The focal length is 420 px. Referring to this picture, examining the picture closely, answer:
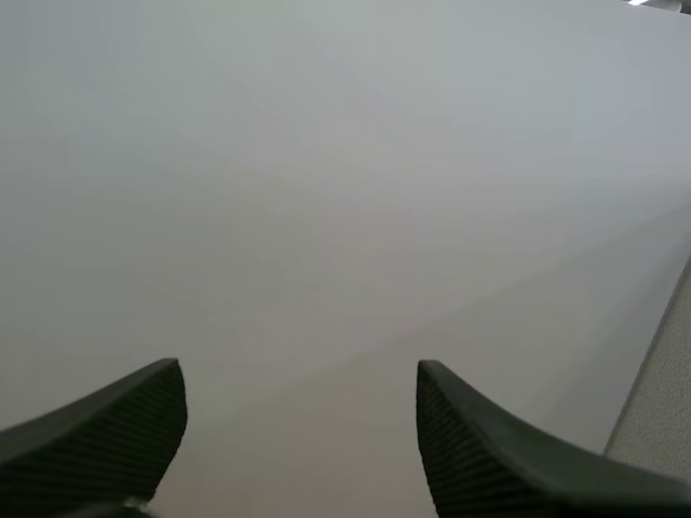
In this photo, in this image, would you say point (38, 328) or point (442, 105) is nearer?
point (442, 105)

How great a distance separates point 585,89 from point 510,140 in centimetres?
8.4

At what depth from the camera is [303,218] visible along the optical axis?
0.447m

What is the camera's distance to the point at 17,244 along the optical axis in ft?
1.494

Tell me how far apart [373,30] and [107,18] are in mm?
245

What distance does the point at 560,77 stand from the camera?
0.401 metres

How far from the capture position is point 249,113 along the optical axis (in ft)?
1.346

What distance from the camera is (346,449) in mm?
550

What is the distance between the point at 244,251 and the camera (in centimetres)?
45.9

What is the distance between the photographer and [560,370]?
20.18 inches

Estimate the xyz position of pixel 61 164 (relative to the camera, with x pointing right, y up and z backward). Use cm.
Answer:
(-29.6, 10.2, -42.7)

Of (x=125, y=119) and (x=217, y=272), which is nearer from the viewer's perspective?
(x=125, y=119)

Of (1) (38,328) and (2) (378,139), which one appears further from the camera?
(1) (38,328)

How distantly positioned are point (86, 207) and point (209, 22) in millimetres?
230

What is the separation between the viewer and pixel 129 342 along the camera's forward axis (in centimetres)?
49.5

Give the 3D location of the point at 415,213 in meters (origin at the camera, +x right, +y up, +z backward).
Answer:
(0.071, 0.053, -0.446)

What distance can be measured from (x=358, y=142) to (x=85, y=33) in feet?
0.897

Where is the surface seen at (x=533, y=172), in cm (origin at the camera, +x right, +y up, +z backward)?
(19.2, 9.5, -43.1)

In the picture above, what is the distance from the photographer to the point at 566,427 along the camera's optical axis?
0.540 meters

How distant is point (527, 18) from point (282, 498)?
25.17 inches

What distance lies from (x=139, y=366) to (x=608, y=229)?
0.564 metres
